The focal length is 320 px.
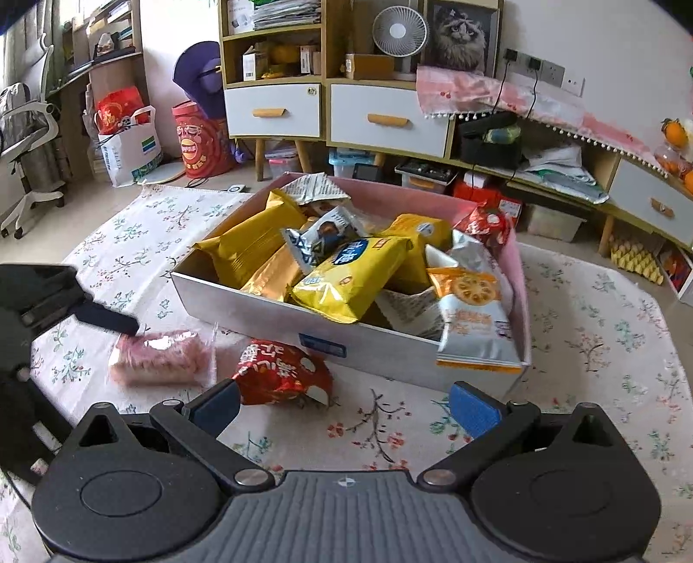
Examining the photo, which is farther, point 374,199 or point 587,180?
point 587,180

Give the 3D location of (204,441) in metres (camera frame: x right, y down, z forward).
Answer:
(-0.034, 0.033, 0.067)

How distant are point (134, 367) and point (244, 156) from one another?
1.09 m

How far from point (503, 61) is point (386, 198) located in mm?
956

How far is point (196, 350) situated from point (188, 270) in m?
0.07

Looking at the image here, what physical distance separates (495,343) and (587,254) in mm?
1054

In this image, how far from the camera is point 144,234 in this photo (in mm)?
343

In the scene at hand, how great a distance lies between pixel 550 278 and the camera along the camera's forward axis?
0.29 meters

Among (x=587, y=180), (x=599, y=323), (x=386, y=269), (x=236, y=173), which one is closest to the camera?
(x=386, y=269)

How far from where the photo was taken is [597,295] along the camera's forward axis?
0.27 metres

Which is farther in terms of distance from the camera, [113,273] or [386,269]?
[113,273]

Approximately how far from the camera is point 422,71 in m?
0.74

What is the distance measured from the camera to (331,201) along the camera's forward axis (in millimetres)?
290

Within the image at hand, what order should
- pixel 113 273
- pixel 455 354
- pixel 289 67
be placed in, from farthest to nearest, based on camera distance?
pixel 289 67 → pixel 113 273 → pixel 455 354

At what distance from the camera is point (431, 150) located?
0.85 meters

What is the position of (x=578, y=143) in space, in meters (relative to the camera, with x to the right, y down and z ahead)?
(0.710, -0.500, 0.710)

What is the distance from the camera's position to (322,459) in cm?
16.6

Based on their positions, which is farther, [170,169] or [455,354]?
[170,169]

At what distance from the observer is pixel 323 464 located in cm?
16.5

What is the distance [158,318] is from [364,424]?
0.19 m

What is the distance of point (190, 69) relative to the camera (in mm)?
839

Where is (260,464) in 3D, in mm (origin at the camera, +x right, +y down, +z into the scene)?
(-49, 89, 162)

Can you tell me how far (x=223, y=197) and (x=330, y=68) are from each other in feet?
2.29
